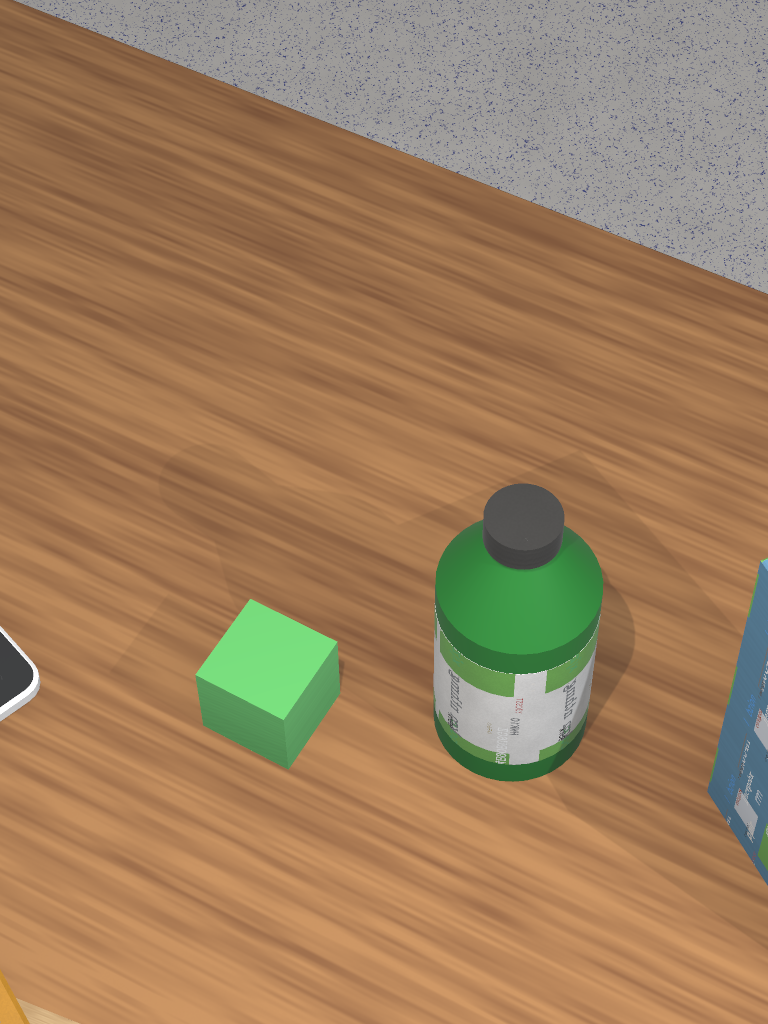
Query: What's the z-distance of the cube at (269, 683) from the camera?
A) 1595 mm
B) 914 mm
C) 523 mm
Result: B
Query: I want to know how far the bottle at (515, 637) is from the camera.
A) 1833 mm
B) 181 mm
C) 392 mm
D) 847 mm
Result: D
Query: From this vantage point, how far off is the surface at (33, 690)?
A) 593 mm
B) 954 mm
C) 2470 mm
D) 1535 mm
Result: B
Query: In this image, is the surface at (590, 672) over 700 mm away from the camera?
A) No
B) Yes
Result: B
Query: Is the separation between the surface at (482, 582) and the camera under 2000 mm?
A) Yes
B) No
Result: A
